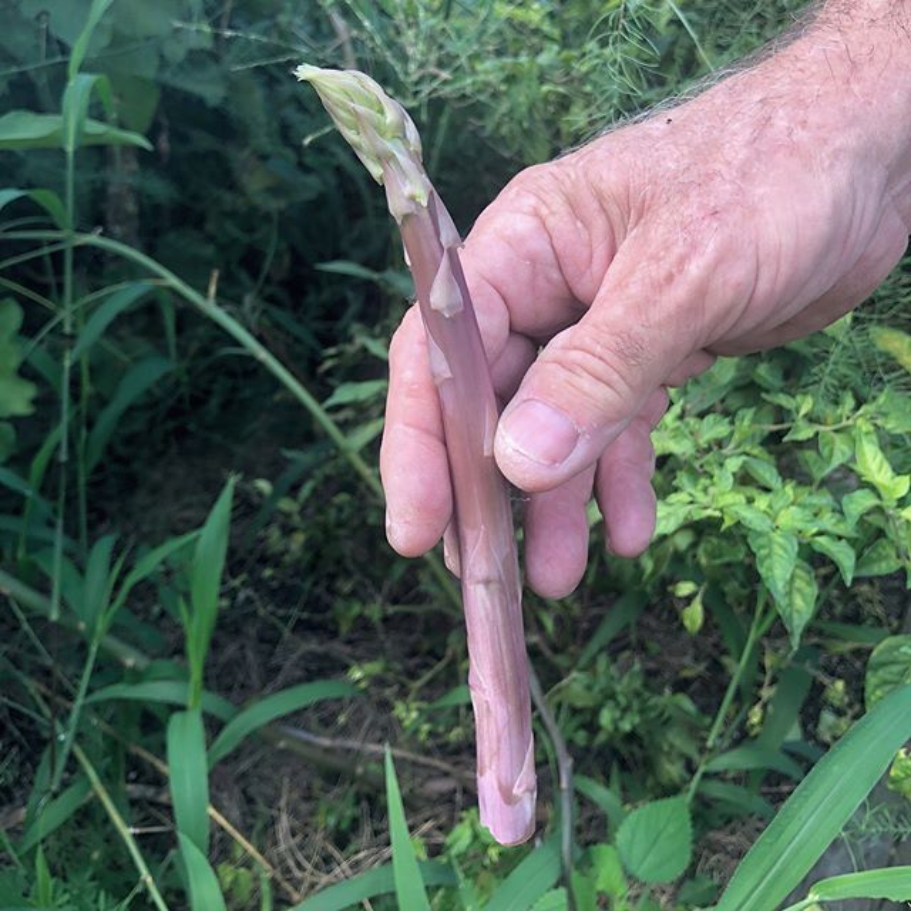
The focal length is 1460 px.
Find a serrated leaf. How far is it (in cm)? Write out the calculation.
Location: (799, 601)
Edges: (792, 646), (804, 562)
Apparent size = sqrt((804 - 792)^2 + (646 - 562)^2) = 85 px
Actual size: about 2.4 cm
Depth = focal length * actual size / apparent size = 1460 * 2.4 / 85 = 41.2 cm
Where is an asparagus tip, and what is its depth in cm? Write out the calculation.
Location: (375, 133)
Edges: (305, 63), (426, 204)
Apparent size = sqrt((426 - 305)^2 + (204 - 63)^2) = 186 px
Actual size: about 4.3 cm
Depth = focal length * actual size / apparent size = 1460 * 4.3 / 186 = 33.8 cm
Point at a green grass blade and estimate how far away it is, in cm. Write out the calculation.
Location: (207, 584)
Edges: (192, 703), (229, 478)
Apparent size = sqrt((229 - 192)^2 + (703 - 478)^2) = 228 px
Actual size: about 7.6 cm
Depth = focal length * actual size / apparent size = 1460 * 7.6 / 228 = 48.7 cm
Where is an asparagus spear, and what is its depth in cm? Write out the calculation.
Location: (466, 446)
Edges: (363, 76), (528, 833)
Apparent size = sqrt((528 - 363)^2 + (833 - 76)^2) = 775 px
Actual size: about 20.1 cm
Depth = focal length * actual size / apparent size = 1460 * 20.1 / 775 = 37.9 cm
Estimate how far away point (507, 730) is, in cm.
38.1
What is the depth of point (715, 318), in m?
0.412
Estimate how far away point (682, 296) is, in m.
0.399
